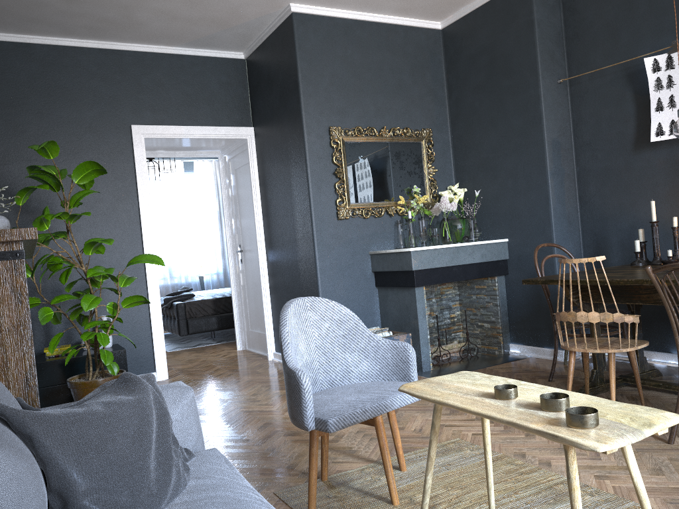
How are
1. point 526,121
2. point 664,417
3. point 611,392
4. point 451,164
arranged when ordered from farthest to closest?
point 451,164 > point 526,121 > point 611,392 > point 664,417

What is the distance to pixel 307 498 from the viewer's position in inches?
94.7

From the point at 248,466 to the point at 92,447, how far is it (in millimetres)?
1717

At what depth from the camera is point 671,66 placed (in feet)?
12.4

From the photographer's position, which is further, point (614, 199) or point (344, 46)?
point (344, 46)

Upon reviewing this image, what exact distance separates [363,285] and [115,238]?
86.6 inches

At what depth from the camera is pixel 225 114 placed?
5612 mm

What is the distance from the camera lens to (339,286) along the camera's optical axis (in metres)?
4.86

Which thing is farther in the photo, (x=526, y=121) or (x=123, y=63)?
(x=123, y=63)

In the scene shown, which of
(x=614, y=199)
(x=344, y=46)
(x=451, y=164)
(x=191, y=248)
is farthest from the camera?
(x=191, y=248)

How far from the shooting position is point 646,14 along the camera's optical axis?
4009 millimetres

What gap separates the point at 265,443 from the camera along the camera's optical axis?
317 centimetres

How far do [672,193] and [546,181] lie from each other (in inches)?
34.1

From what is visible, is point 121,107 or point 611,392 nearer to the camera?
point 611,392

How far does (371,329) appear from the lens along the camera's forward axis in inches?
185

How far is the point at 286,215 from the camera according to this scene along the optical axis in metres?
5.21

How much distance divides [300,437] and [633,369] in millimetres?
1820

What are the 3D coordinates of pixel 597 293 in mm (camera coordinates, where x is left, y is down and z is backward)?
(-1484, 169, -3378)

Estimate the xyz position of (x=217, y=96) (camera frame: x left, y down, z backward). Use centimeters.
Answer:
(116, -159, -558)

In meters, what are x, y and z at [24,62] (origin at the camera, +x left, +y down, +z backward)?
(2.58, -1.65, -4.82)

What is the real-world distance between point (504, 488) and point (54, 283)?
159 inches

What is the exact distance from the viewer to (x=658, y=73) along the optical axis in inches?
152

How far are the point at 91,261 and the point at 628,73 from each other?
4.45m
